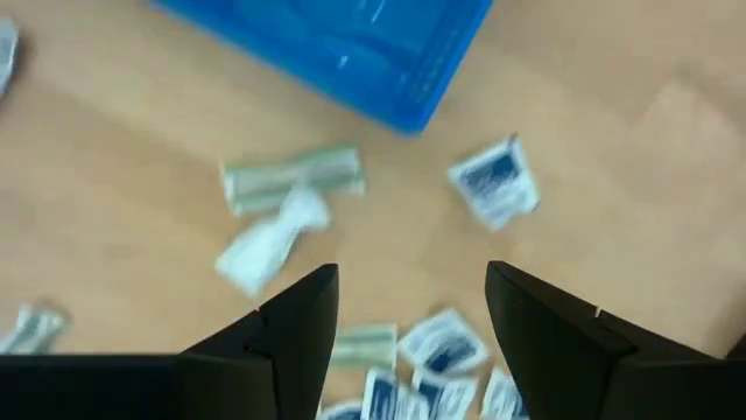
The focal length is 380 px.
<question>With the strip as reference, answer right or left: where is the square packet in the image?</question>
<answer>right</answer>
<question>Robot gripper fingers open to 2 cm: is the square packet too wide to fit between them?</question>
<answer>yes</answer>
